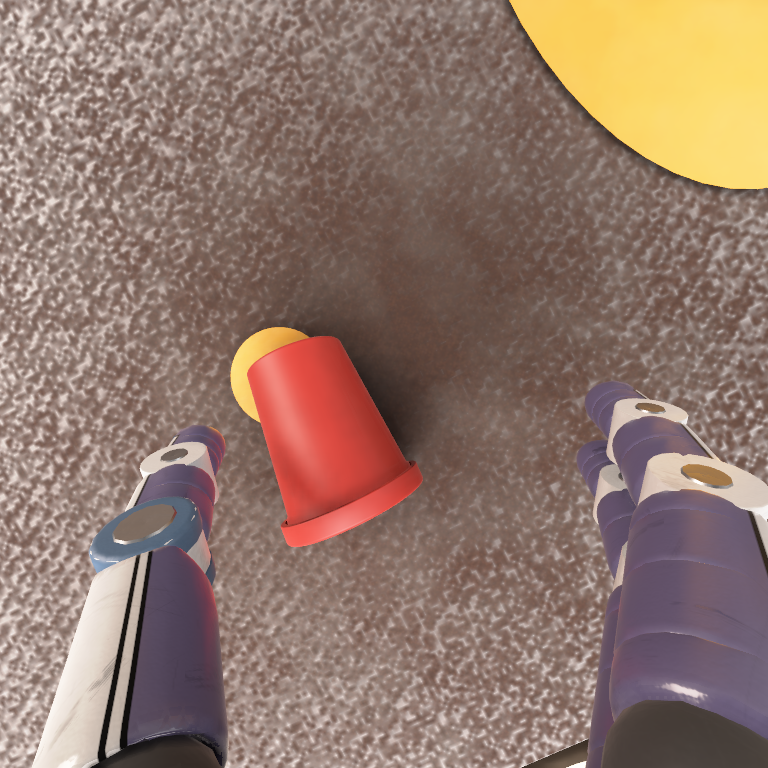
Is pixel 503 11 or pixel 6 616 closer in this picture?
pixel 503 11

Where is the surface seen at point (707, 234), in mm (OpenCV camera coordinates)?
(176, -81, 184)

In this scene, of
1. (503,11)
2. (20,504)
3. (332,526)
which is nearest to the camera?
(332,526)

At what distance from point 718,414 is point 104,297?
354 mm

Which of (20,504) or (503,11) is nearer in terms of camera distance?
(503,11)

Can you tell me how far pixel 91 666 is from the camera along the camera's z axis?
48 mm

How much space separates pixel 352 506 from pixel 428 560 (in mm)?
96

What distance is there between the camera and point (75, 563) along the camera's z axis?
0.203 metres

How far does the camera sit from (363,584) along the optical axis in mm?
198

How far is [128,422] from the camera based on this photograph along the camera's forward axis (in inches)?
7.80

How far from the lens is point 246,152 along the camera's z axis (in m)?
0.189

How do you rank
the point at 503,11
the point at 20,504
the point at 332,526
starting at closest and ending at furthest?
the point at 332,526 → the point at 503,11 → the point at 20,504

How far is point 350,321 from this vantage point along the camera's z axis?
19.2 centimetres

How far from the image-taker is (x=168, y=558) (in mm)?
66

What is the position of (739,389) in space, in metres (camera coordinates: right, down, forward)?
(0.196, 0.003, 0.187)

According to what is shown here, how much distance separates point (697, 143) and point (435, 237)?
14.5cm

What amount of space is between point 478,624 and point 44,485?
0.884 ft

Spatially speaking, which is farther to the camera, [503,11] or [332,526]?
[503,11]

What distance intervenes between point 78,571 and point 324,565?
0.149 meters

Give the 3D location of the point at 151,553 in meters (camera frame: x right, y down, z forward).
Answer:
(-0.046, 0.033, 0.066)

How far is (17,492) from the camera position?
0.202 metres

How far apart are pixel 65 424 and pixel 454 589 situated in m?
0.248

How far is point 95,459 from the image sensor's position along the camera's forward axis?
7.86 inches
